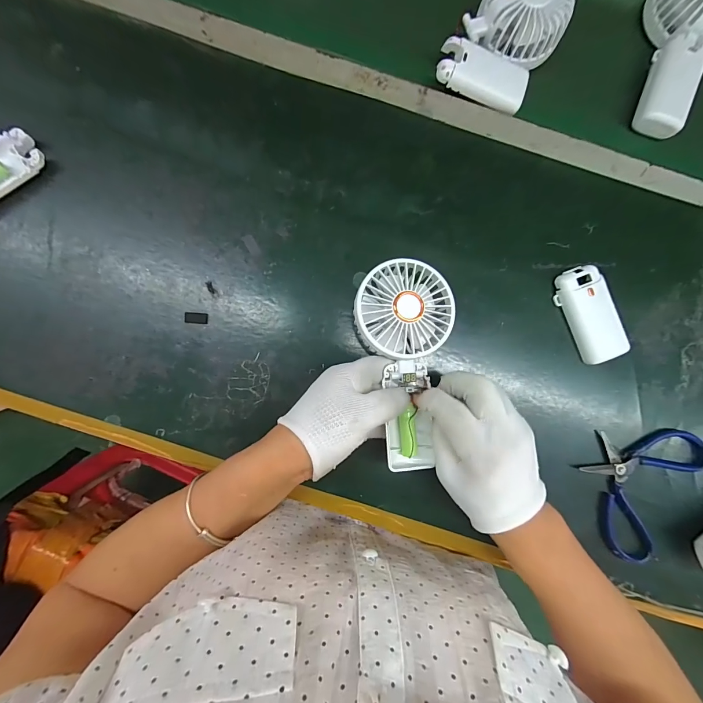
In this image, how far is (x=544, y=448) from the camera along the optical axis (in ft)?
1.089

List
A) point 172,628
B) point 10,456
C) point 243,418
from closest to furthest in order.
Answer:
point 172,628 → point 243,418 → point 10,456

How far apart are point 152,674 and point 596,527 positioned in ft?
1.260

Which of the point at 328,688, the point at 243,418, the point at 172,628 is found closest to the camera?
the point at 328,688

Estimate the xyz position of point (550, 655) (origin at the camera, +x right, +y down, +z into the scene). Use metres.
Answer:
(0.124, 0.189, 0.208)

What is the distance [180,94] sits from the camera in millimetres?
335

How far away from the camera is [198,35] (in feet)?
1.113

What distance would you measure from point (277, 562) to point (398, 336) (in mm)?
190

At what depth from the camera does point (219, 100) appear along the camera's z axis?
1.118 ft

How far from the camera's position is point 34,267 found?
330 mm

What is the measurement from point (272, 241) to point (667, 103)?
1.371ft

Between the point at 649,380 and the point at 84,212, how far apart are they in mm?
588

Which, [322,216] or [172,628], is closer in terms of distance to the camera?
[172,628]

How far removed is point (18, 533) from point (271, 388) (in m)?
0.441

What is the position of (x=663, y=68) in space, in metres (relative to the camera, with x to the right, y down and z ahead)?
(0.314, -0.284, 0.337)

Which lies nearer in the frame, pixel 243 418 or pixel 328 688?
pixel 328 688

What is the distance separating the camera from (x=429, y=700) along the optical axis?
170 millimetres

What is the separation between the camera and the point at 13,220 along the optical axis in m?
0.333

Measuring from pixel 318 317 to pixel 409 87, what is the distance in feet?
0.843

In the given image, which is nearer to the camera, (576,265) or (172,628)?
(172,628)

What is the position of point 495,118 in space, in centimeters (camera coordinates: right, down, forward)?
(14.8, -24.0, 34.5)

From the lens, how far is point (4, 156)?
32.7 centimetres

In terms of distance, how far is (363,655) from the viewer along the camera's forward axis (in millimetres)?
180
